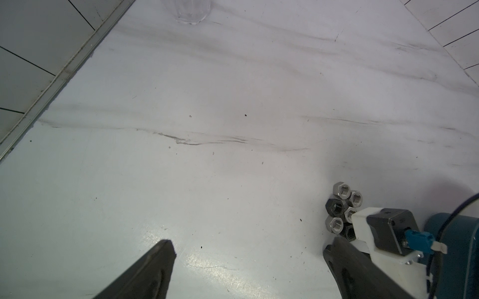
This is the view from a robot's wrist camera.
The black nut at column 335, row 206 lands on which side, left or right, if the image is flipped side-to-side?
Left
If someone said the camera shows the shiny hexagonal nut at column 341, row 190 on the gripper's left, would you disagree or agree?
Disagree
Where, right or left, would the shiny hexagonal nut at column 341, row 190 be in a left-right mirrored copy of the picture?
Left
